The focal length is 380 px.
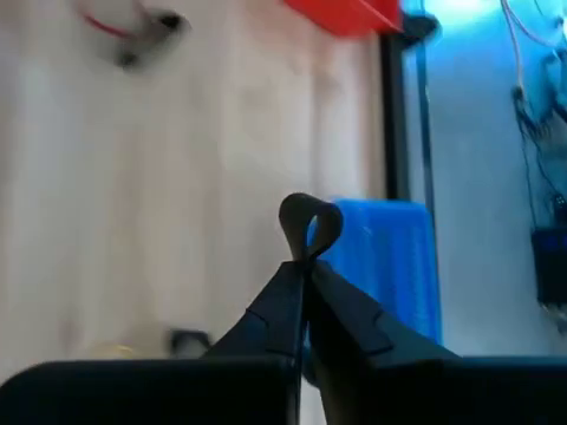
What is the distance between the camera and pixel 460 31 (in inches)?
92.03

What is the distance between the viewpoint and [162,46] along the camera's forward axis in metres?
0.28

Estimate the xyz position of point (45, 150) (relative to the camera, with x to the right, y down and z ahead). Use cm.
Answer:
(-14.5, -3.8, 22.8)

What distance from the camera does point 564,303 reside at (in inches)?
91.32

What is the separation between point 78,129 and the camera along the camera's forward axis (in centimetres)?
24.1

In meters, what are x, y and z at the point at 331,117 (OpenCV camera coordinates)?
(0.046, -0.092, 0.374)

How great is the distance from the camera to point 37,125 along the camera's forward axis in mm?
228

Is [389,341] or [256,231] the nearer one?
[389,341]

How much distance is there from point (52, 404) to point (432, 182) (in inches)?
81.96

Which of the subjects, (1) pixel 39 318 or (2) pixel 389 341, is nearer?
(2) pixel 389 341

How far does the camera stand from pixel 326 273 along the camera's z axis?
0.309 ft

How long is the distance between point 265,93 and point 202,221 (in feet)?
0.42

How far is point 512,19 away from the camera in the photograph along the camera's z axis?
2782 millimetres

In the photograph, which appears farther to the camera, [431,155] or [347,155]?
[431,155]

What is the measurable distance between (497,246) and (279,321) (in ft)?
8.17

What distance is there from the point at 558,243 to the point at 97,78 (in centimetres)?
281.5

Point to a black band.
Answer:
[310, 224]

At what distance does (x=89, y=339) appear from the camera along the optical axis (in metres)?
0.23
